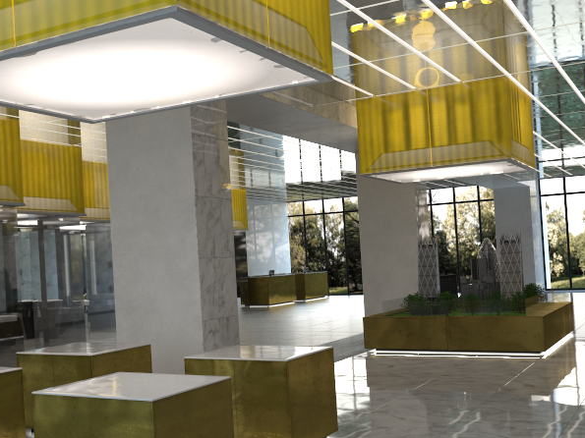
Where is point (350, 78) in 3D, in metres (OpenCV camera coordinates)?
(1.08, -2.85, 18.37)

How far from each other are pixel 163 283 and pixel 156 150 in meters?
2.19

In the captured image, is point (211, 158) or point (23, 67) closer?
point (23, 67)

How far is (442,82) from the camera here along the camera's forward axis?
19.9m

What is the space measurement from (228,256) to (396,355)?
23.7 feet

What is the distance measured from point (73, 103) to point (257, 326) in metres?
21.7

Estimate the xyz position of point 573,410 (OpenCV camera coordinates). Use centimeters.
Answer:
(369, 267, 1326)

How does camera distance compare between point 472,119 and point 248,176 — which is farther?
point 248,176

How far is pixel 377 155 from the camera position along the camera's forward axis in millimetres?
20811

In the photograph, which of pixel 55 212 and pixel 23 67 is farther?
pixel 55 212

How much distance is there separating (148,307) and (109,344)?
1.84m

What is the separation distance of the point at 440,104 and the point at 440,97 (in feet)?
0.49

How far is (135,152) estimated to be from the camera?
14.0 metres

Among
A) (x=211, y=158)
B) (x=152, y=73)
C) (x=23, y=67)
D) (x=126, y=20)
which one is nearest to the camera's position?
(x=126, y=20)

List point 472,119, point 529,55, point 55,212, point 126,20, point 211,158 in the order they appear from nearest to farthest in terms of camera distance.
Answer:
point 126,20 < point 211,158 < point 529,55 < point 472,119 < point 55,212

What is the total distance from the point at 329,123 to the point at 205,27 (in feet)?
45.5

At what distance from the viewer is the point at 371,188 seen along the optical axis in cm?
2696

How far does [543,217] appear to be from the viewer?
169 ft

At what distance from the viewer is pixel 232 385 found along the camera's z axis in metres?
9.96

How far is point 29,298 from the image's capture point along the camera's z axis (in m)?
27.2

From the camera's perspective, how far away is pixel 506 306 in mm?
20489

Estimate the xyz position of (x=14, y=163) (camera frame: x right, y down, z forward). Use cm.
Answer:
(-626, -134, 1878)

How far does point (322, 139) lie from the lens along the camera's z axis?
23.4 meters
